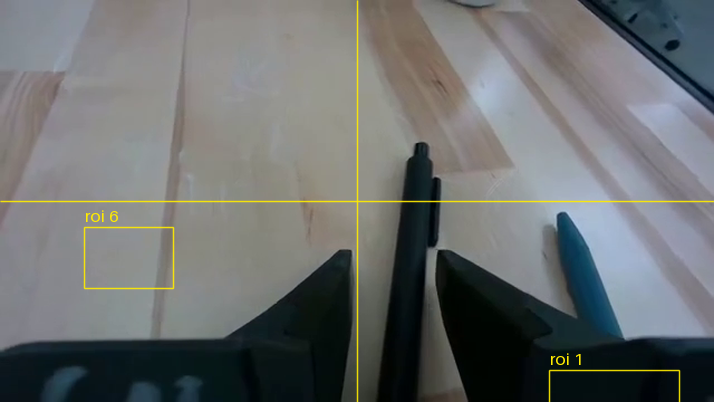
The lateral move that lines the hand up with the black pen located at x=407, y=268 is four millimetres right.
